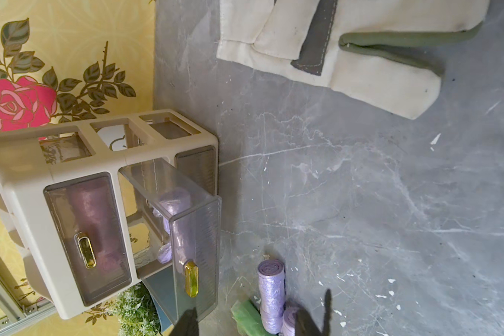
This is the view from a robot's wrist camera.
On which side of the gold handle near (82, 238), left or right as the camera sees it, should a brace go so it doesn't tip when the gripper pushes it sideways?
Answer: Left.
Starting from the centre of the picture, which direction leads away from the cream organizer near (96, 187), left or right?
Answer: Right.
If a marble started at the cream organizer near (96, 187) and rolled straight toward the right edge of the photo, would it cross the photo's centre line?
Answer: Yes.
